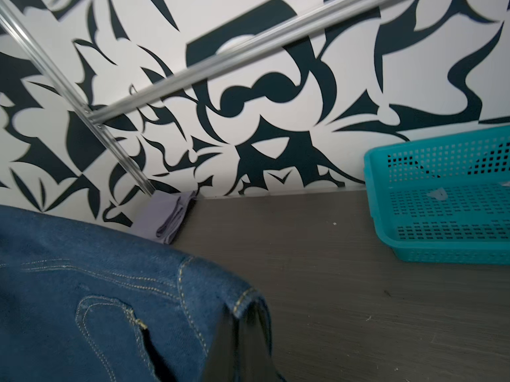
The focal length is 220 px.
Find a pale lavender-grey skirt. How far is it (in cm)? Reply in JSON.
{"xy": [173, 214], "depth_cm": 79.4}
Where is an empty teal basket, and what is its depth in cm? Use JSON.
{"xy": [469, 197], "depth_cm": 47.6}
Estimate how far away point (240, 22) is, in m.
0.47
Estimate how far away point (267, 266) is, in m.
0.57
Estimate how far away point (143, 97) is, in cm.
65.4
